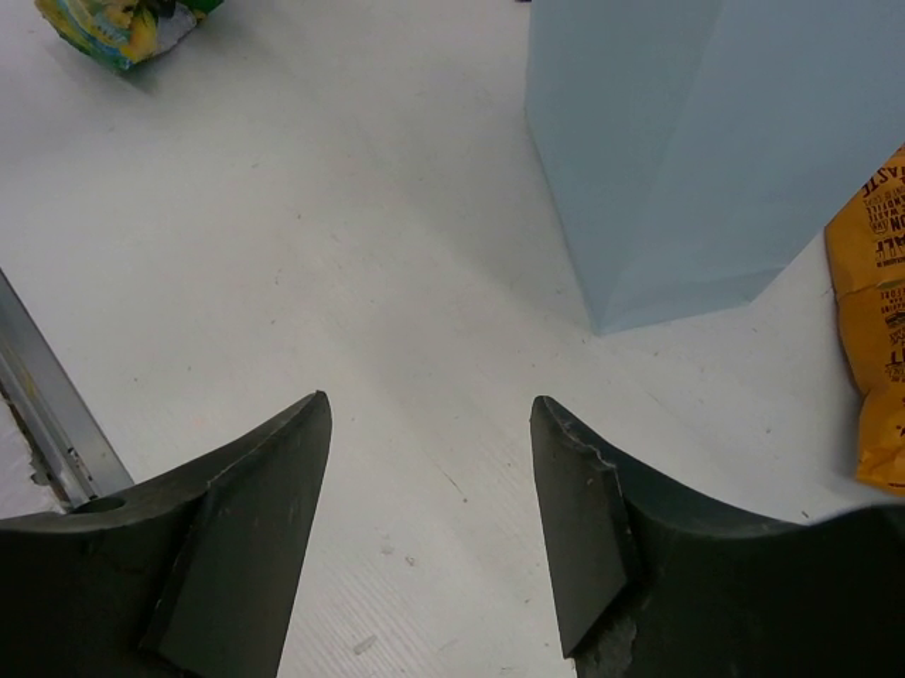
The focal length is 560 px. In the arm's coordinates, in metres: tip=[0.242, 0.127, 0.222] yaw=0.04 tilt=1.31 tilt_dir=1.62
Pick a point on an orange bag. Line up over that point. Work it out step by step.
Orange bag: at (866, 236)
Going straight down, the gripper lands at: (459, 514)
Error right in the picture ~ 0.272 m
Error up in the picture ~ 0.174 m
Picture right, in the arm's axes = (cos(yaw), sin(yaw)) = (cos(0.04), sin(0.04)) = (0.999, 0.040)
Picture up, in the arm's axes = (-sin(yaw), cos(yaw)) = (-0.040, 0.999)
Move = error right * picture right + error up * picture up = 0.272 * (0.999, 0.040) + 0.174 * (-0.040, 0.999) = (0.265, 0.185) m
Goal = tip + move = (0.242, 0.127) + (0.265, 0.185) = (0.507, 0.312) m
Length of the move = sqrt(0.265**2 + 0.185**2) = 0.323 m
Already lined up (within 0.02 m)? 0.323 >= 0.02, so no
